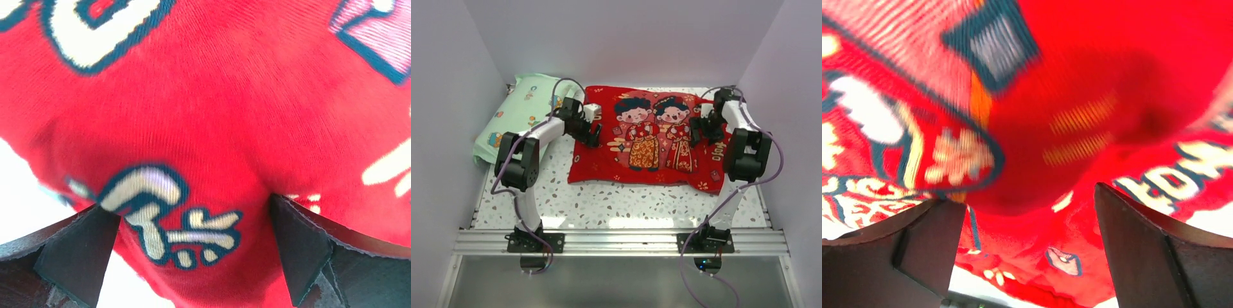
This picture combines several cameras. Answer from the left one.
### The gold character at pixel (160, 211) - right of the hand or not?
no

